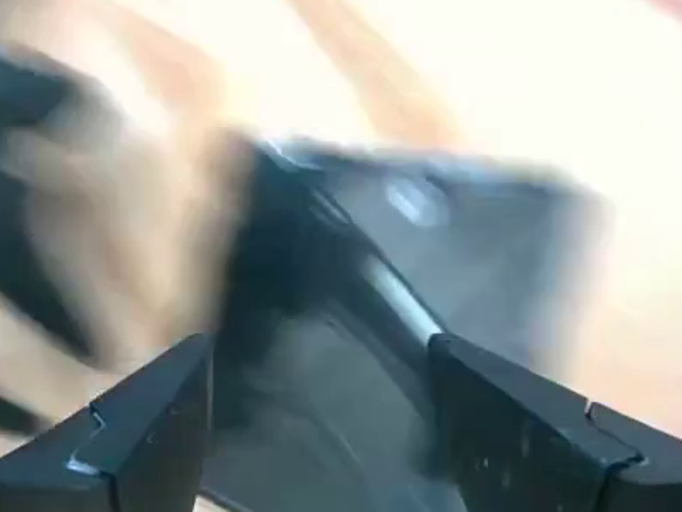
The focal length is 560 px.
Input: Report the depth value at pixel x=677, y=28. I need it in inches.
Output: Pixel x=677, y=28 sits about 6.5in away.
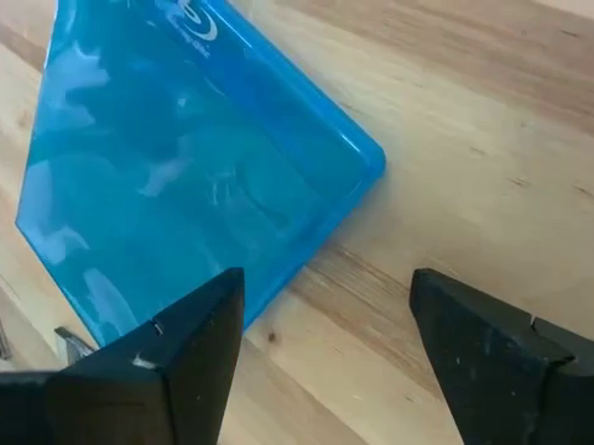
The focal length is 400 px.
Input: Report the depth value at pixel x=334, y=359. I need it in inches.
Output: Pixel x=334, y=359 sits about 5.2in away.
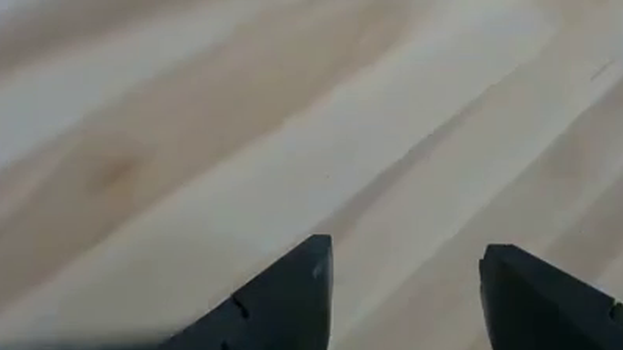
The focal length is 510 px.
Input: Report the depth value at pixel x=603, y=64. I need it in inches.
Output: Pixel x=603, y=64 sits about 12.9in away.
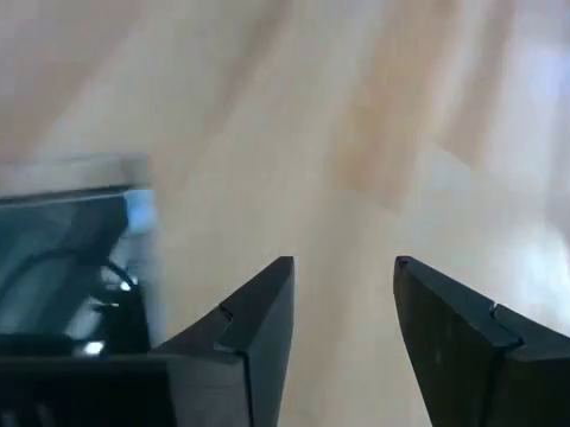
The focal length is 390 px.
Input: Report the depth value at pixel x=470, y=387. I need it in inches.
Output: Pixel x=470, y=387 sits about 2.5in away.
